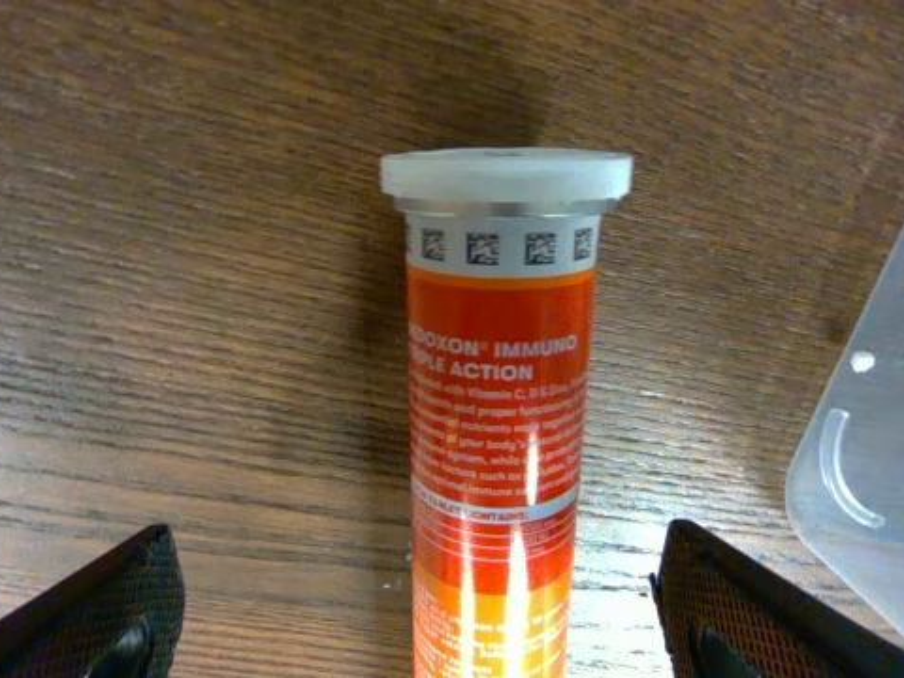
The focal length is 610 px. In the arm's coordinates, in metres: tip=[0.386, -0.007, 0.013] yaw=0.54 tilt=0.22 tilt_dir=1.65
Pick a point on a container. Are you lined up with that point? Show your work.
Container: pixel (505, 206)
Where the gripper would land: (415, 549)
Offset right in the picture ~ 0.010 m
Offset up in the picture ~ 0.054 m
Picture right, in the arm's axes = (cos(yaw), sin(yaw)) = (cos(0.54), sin(0.54)) = (0.858, 0.514)
Picture up, in the arm's axes = (-sin(yaw), cos(yaw)) = (-0.514, 0.858)
Move = offset right * picture right + offset up * picture up = 0.010 * (0.858, 0.514) + 0.054 * (-0.514, 0.858) = (-0.019, 0.051) m
New position = tip + move = (0.386, -0.007) + (-0.019, 0.051) = (0.367, 0.044) m
Distance to move = sqrt((-0.019)**2 + 0.051**2) = 0.054 m
Lined up (within 0.02 m)? 0.054 >= 0.02, so no
